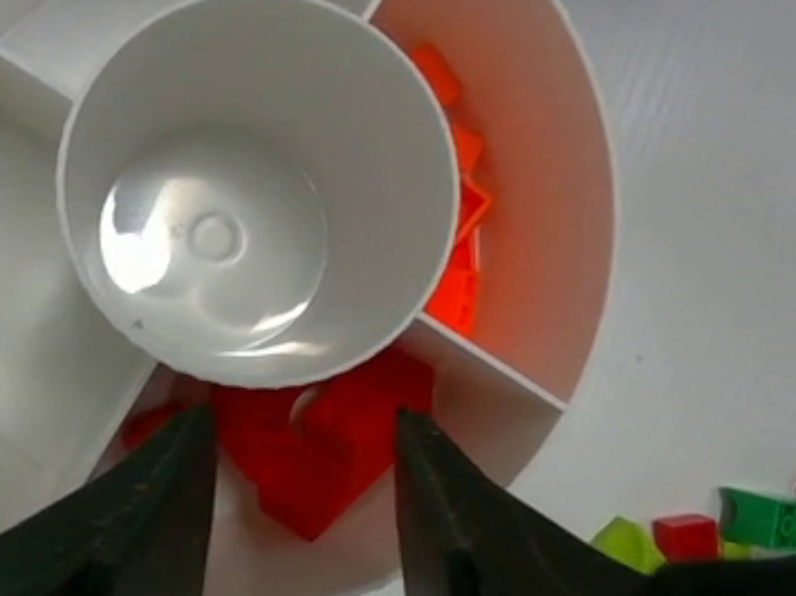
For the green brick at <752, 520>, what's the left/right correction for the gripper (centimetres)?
13.7 cm right, more or less.
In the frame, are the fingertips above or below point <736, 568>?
In the frame, the fingertips are above point <736, 568>.
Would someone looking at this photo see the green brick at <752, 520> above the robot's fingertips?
No.
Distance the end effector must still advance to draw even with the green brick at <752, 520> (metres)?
Estimated 0.046 m.
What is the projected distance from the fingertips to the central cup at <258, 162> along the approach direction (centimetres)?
6.7 cm or so.
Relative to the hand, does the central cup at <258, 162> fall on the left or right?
Left, judging by the image.
